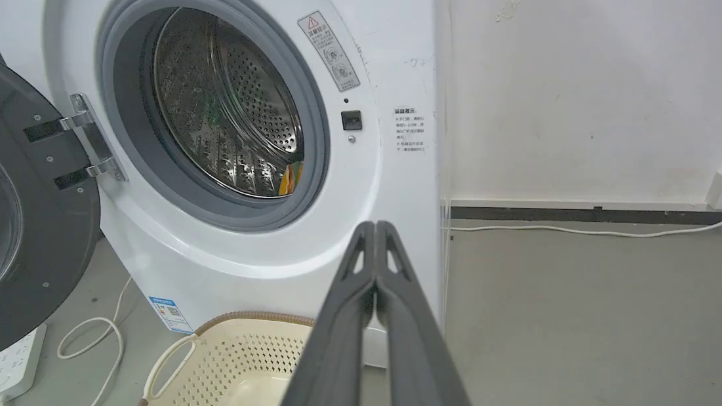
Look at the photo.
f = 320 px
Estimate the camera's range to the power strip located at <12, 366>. 70.0 cm
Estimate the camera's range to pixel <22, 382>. 66.6 cm
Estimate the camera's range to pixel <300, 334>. 55.6 cm
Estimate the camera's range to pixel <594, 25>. 65.8 cm
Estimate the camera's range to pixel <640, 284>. 67.8 cm
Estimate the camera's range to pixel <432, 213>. 37.8 cm
